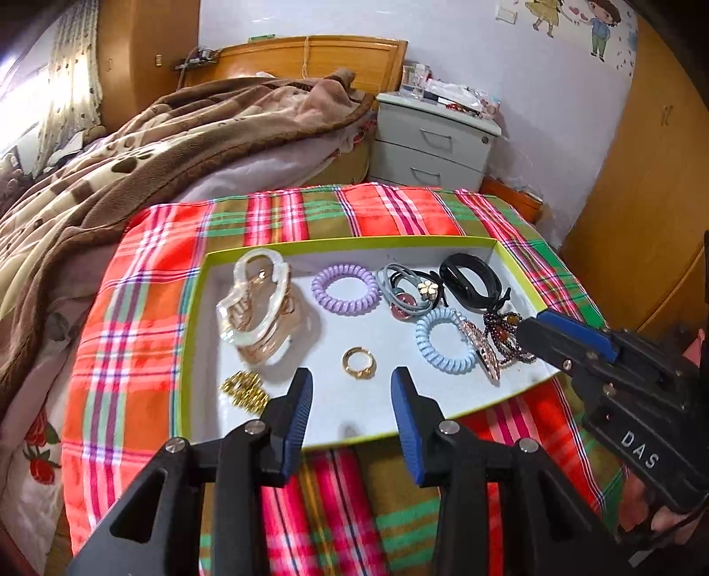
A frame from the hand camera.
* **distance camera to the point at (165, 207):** 27 cm
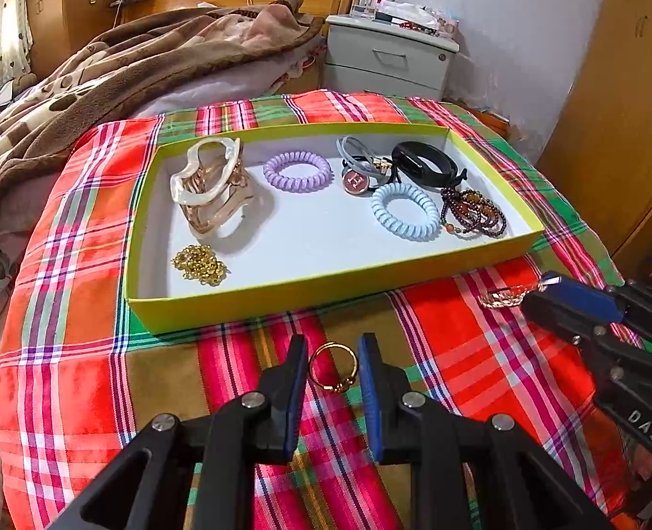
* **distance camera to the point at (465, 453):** 6 cm
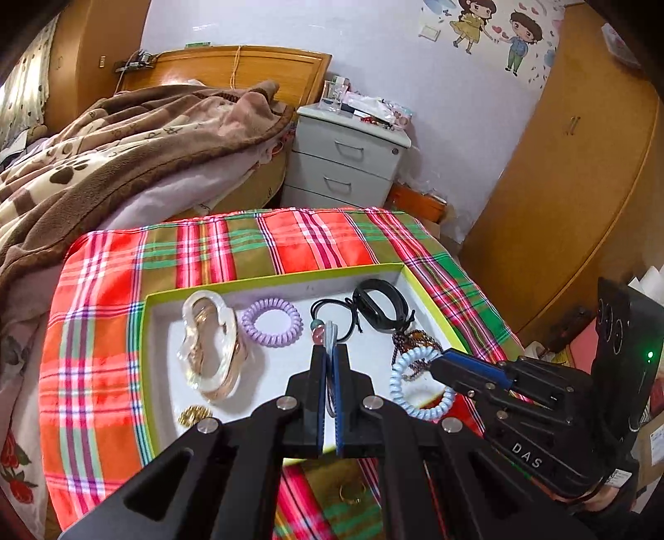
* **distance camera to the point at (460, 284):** 35 cm
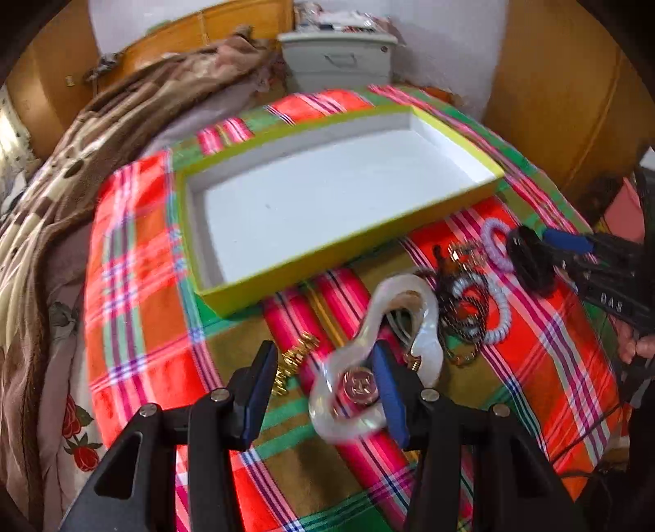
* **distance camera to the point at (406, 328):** 15 cm
